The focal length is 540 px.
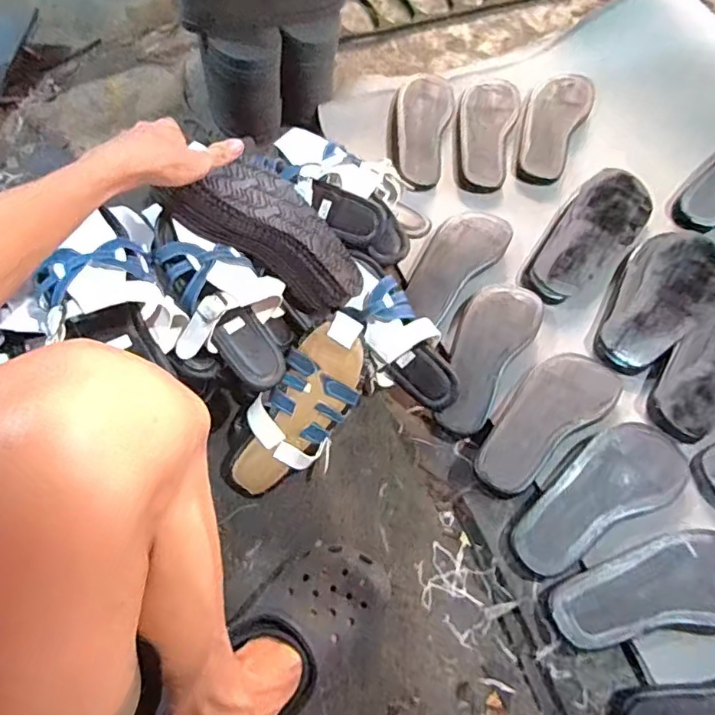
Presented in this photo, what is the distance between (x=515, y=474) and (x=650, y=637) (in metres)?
0.191

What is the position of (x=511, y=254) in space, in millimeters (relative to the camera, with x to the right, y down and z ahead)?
(221, -156, 835)

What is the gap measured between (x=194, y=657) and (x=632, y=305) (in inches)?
27.59

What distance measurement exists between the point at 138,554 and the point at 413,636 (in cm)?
45.2

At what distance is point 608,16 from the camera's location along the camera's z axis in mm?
972

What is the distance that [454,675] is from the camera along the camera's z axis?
62.2 cm

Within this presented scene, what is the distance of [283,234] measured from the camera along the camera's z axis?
60.3 cm

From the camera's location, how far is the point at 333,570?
613 mm

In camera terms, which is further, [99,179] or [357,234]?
[357,234]

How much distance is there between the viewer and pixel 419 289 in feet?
2.553

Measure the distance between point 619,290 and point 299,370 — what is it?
47.8 centimetres

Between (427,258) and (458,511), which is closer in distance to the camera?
(458,511)

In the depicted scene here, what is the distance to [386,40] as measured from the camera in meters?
0.987

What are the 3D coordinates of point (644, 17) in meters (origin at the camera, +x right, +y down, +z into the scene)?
(0.482, -0.582, 0.957)

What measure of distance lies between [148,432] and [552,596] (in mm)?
544

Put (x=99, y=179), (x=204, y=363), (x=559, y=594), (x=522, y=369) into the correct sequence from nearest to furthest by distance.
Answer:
1. (x=99, y=179)
2. (x=204, y=363)
3. (x=559, y=594)
4. (x=522, y=369)

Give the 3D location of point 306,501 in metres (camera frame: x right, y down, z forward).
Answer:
(-0.066, 0.170, 0.672)

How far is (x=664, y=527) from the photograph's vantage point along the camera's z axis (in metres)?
0.668

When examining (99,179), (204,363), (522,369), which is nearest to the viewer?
(99,179)

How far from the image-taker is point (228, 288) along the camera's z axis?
0.548m

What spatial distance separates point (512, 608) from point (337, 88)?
79.8 cm

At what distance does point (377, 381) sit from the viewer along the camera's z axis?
718mm

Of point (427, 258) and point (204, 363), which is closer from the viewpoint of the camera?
point (204, 363)
